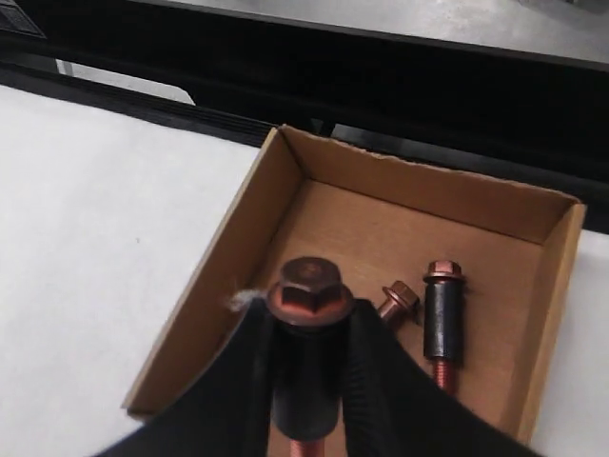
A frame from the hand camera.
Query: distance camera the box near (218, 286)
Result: 234mm
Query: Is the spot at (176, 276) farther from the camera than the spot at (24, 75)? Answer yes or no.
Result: no
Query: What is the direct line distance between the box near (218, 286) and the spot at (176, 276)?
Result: 60mm
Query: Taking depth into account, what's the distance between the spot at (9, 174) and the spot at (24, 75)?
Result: 101mm
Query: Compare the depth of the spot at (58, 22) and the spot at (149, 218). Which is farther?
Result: the spot at (58, 22)
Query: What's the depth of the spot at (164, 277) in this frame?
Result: 284mm
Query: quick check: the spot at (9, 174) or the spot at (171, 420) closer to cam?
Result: the spot at (171, 420)
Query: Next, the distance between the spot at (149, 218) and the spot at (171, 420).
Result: 257mm
